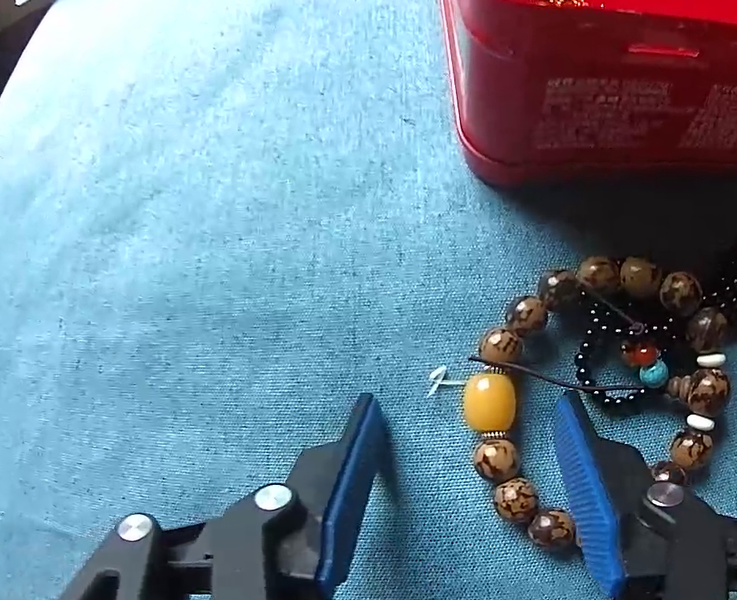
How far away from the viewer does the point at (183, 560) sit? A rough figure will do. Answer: approximately 7 centimetres
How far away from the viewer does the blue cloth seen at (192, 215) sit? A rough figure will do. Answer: approximately 15 centimetres
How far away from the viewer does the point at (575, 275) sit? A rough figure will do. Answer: approximately 12 centimetres
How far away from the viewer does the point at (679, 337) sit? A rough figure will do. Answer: approximately 10 centimetres
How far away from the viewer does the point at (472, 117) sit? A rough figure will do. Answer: approximately 12 centimetres
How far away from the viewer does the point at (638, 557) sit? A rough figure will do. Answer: approximately 6 centimetres
